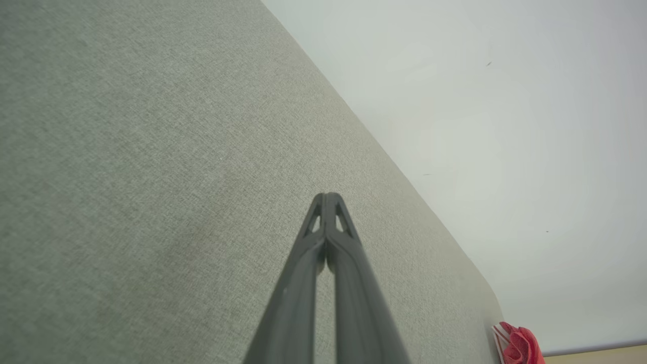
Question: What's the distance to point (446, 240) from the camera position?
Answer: 47.2 cm.

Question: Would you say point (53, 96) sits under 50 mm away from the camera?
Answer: No

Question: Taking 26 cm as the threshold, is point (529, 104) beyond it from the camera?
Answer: Yes

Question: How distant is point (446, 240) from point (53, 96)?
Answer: I'd say 54.6 cm.

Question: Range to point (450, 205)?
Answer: I'd estimate 71.8 cm.

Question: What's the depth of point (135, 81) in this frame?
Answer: Roughly 15.5 cm from the viewpoint.

